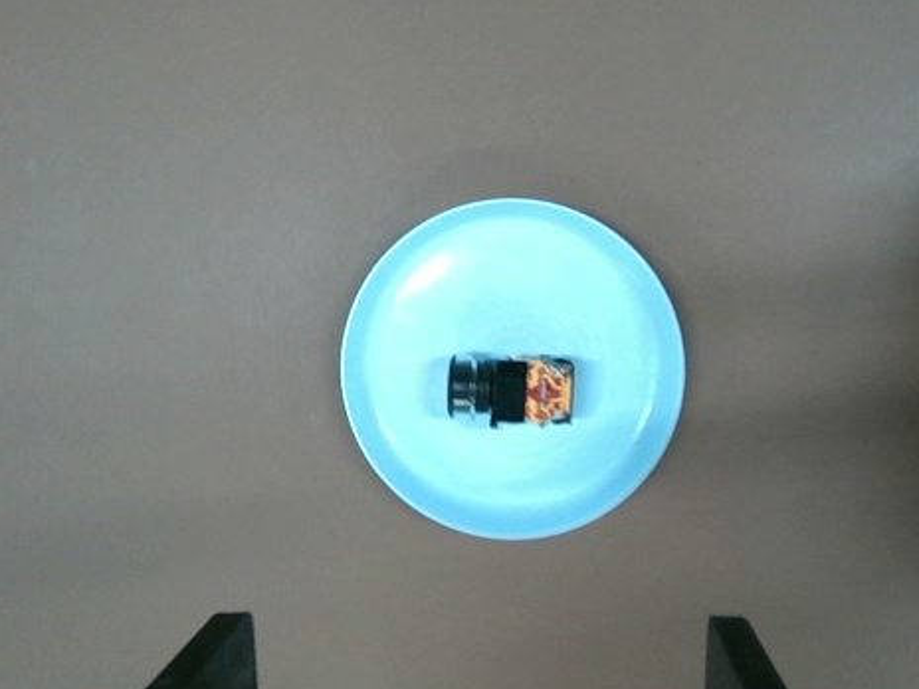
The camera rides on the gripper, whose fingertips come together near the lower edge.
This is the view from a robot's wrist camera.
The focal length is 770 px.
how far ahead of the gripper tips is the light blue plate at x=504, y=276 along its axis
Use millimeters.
The approach-axis offset between the TCP and the light blue plate is 265 mm.
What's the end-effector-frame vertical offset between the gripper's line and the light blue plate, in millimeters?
In the tool frame, the up-or-down offset from the tool line to the light blue plate is 90 mm up.
